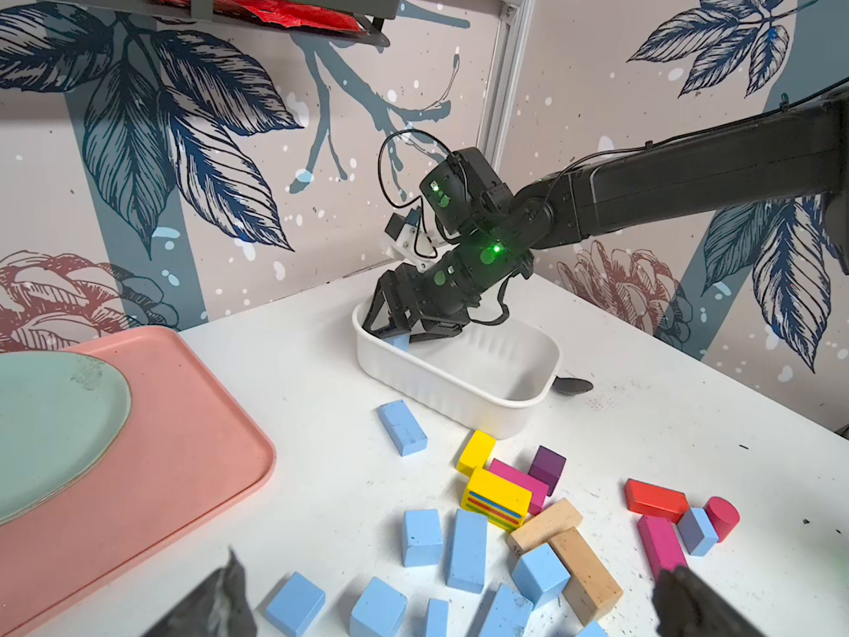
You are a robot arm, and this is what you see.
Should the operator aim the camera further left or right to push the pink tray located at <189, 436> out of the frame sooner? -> right
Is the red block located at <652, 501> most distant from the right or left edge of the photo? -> left
